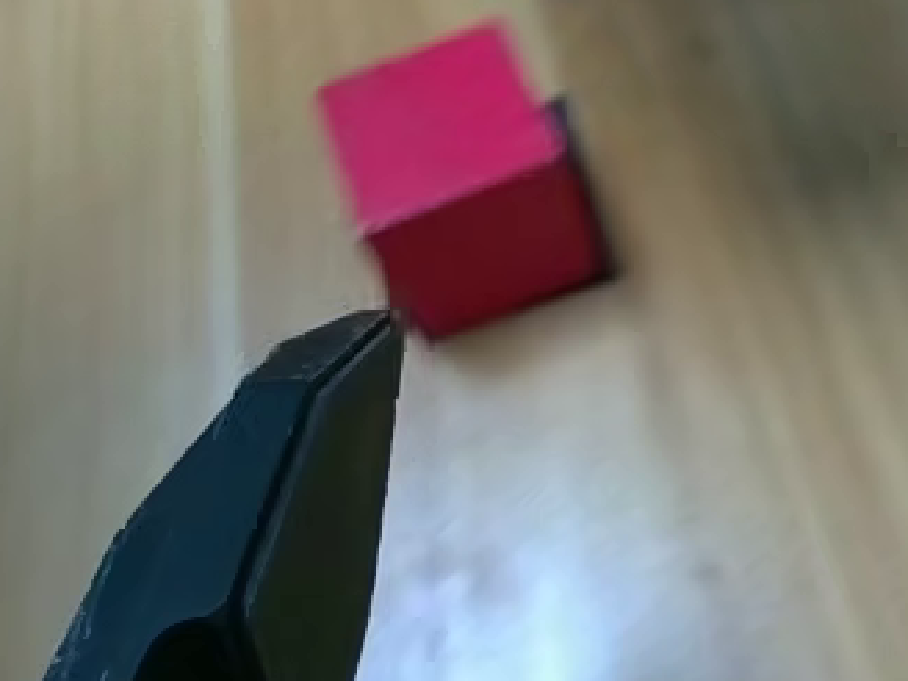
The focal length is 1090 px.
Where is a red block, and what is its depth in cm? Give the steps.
Pixel: (466, 195)
Opposite edges: (414, 54), (511, 310)
Span in pixels = sqrt((511 - 414)^2 + (310 - 54)^2) = 274 px
Real span ≈ 5.4 cm
Distance = focal length * real span / span in pixels = 1090 * 5.4 / 274 = 21.5 cm
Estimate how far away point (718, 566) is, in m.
0.190
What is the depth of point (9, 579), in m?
0.207
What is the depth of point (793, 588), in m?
0.185
